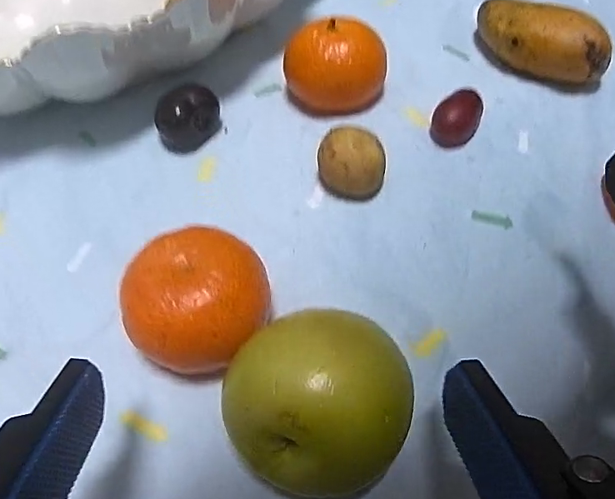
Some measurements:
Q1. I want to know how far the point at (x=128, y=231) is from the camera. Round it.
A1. 0.19 m

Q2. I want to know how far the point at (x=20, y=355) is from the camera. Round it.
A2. 0.16 m

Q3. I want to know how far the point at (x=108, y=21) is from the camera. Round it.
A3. 0.28 m

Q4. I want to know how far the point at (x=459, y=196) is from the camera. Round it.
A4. 0.19 m

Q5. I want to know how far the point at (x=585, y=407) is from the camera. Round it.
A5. 0.14 m

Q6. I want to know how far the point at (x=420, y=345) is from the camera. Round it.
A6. 0.16 m

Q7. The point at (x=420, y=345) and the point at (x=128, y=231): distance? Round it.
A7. 0.12 m

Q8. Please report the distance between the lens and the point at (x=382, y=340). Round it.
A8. 0.12 m

